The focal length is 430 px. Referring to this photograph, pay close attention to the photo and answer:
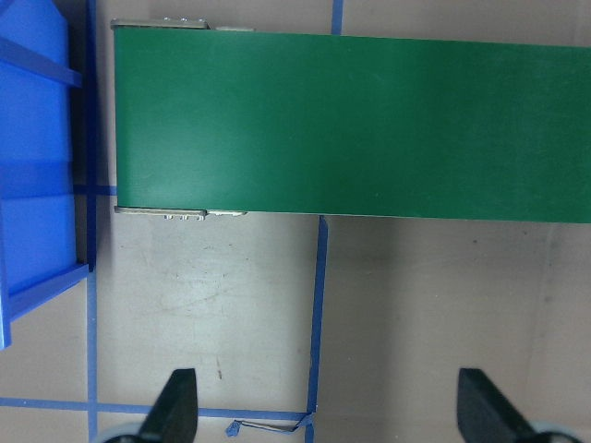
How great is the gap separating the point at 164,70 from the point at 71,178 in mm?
160

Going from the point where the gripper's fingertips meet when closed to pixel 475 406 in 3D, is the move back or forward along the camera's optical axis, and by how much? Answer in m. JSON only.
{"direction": "back", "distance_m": 0.029}

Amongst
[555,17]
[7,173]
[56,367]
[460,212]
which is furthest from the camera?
[56,367]

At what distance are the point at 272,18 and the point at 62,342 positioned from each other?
402 millimetres

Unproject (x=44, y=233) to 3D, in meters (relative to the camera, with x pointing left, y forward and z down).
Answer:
(0.226, 0.382, 0.009)

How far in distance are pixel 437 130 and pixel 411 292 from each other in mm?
178

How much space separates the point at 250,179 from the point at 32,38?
8.25 inches

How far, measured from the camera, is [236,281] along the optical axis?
0.453 metres

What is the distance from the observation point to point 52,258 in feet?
1.298

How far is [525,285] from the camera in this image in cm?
45.8

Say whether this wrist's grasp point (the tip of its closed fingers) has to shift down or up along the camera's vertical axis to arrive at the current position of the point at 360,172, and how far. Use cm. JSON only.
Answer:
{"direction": "up", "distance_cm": 10.2}

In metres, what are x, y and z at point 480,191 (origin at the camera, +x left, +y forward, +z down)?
(-0.159, 0.373, -0.028)

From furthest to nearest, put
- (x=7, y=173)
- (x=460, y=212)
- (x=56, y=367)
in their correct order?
(x=56, y=367)
(x=460, y=212)
(x=7, y=173)

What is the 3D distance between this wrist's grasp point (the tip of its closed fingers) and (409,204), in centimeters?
24.0

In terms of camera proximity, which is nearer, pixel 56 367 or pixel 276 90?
pixel 276 90

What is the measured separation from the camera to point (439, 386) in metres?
0.472

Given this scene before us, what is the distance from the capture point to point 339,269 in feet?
1.485

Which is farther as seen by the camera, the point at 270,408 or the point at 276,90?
the point at 270,408

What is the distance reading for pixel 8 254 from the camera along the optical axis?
329mm

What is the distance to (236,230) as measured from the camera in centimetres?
44.6

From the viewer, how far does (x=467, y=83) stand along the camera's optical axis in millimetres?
362

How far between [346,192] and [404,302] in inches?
6.25

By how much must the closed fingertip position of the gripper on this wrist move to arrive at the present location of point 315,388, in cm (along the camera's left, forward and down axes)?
(-0.7, 30.9, 12.3)

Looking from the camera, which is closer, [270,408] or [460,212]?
[460,212]

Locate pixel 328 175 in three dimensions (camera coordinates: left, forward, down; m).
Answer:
(-0.026, 0.370, -0.041)

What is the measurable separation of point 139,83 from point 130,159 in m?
0.064

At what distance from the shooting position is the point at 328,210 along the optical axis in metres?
0.372
